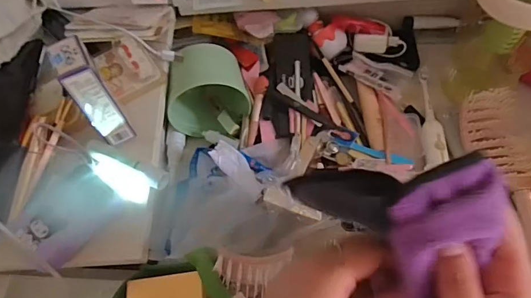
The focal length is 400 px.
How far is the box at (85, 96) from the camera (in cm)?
39.8
